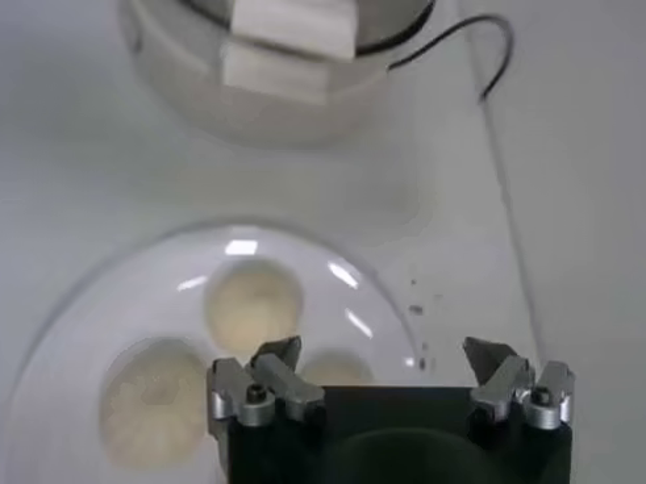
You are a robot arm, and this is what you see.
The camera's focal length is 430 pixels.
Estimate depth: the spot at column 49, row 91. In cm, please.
40.7 cm
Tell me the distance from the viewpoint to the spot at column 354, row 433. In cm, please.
13.8 cm
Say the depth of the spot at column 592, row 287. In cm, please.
41.7 cm
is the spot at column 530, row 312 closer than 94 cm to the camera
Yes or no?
yes
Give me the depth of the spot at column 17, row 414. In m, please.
0.332 m
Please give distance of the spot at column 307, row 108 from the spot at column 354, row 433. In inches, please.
14.7 in
